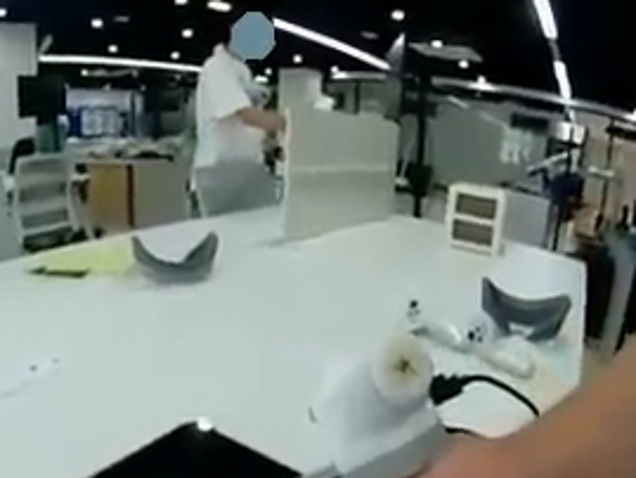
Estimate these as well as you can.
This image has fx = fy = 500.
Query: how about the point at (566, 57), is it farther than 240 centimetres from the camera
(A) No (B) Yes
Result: B
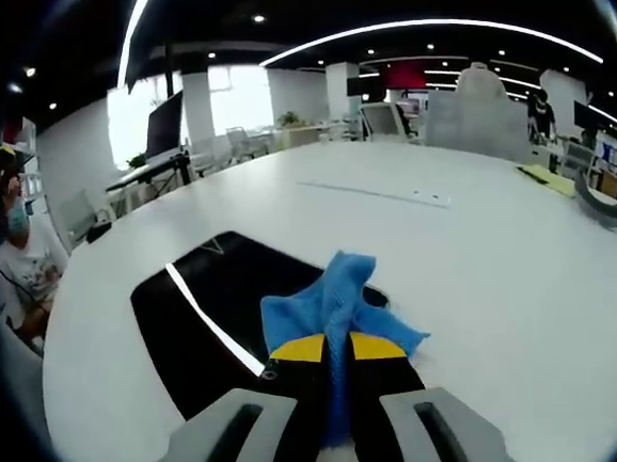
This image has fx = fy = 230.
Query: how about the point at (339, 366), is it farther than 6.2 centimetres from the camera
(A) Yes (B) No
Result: A
